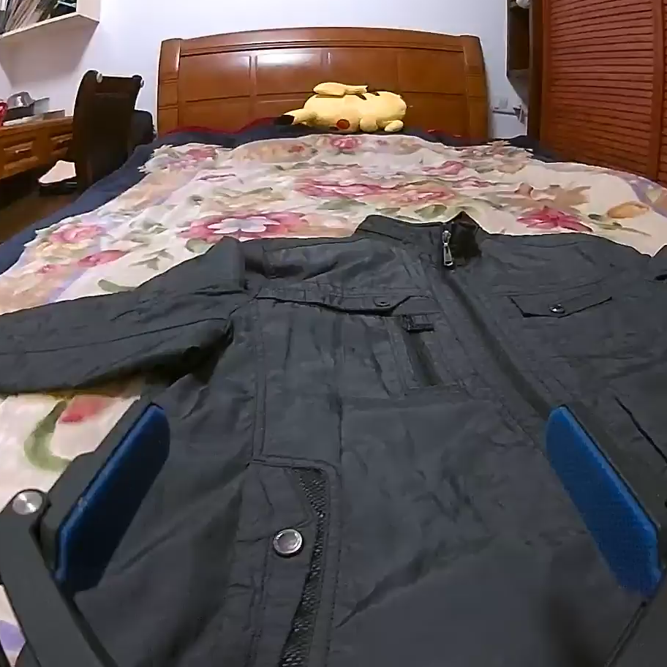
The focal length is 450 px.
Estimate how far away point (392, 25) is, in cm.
179.3
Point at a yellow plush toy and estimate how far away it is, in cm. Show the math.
Pixel: (350, 107)
Edges: (304, 103), (406, 114)
Apparent size = sqrt((406 - 304)**2 + (114 - 103)**2) = 103 px
True size ~ 38.9 cm
Depth = focal length * true size / apparent size = 450 * 38.9 / 103 = 170.0 cm
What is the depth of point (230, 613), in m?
0.132
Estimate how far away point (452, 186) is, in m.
1.012
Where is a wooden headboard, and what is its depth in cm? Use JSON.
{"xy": [324, 74], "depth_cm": 175.0}
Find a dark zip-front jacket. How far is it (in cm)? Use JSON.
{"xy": [399, 375], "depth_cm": 31.1}
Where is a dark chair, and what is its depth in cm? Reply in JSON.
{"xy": [101, 126], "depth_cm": 114.5}
